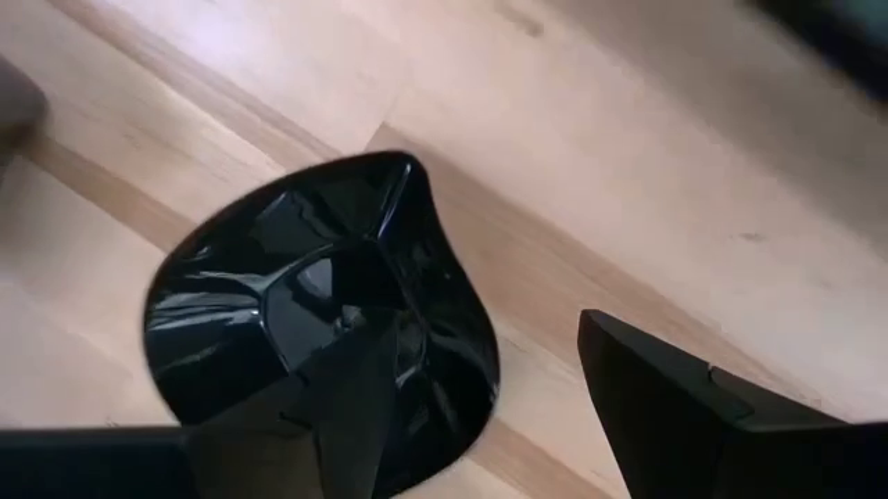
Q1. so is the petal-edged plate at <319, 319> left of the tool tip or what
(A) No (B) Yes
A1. (B) Yes

